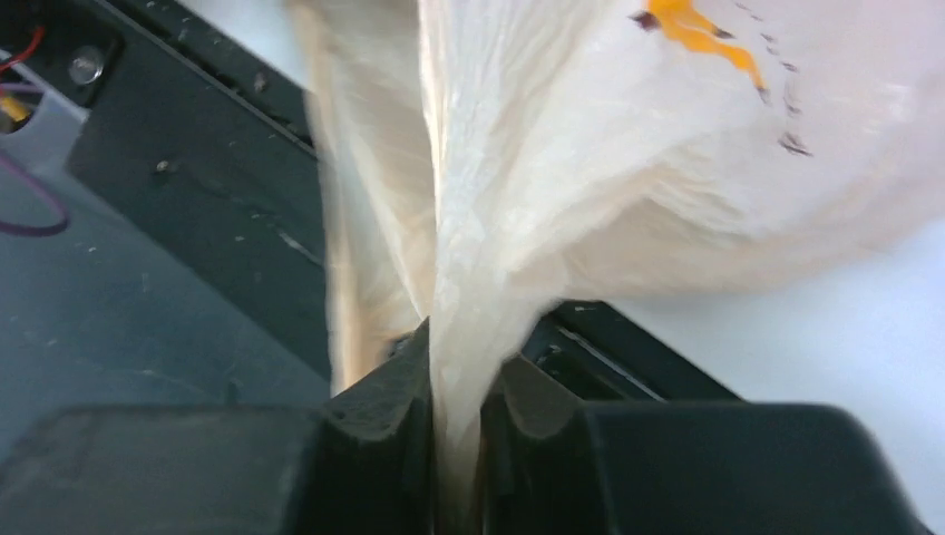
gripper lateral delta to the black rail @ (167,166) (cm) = left 23.6
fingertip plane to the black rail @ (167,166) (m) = 0.224
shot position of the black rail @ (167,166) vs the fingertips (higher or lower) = higher
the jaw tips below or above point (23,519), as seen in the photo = above
